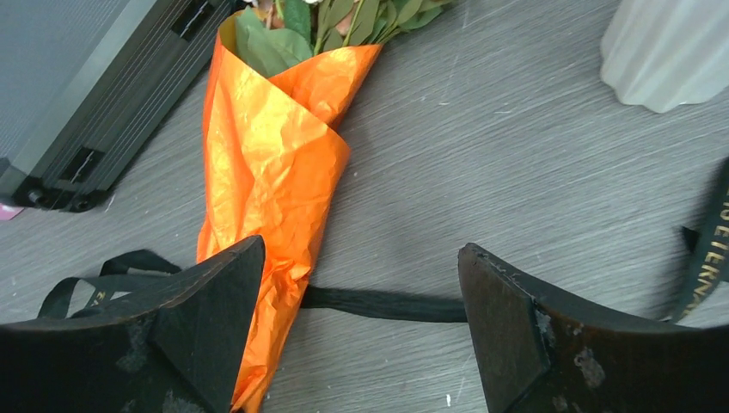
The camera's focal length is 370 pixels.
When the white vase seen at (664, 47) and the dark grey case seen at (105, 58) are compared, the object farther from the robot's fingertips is the dark grey case.
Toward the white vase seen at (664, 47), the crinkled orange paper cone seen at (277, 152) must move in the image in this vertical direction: up.
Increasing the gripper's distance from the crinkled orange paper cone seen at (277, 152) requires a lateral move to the right.
